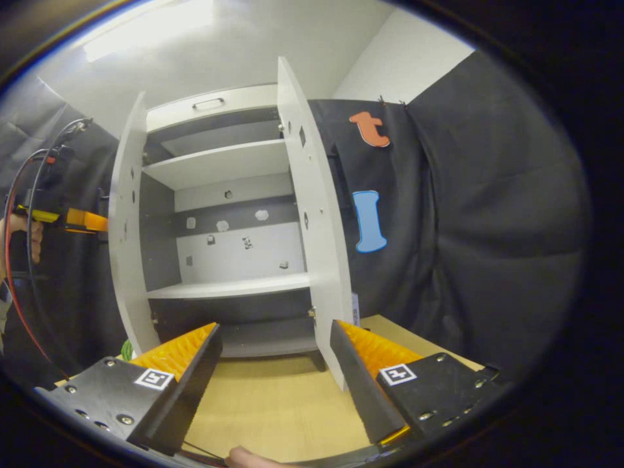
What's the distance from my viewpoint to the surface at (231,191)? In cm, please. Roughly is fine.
The camera is 82 cm from the surface at (231,191).
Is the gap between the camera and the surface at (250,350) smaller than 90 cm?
Yes.
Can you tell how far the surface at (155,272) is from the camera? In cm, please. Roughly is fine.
Maybe 51 cm.
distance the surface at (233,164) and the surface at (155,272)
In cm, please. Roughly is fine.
Just about 50 cm.
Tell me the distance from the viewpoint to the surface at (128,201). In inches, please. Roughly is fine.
15 in.
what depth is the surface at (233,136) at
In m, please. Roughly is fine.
It's about 0.71 m away.
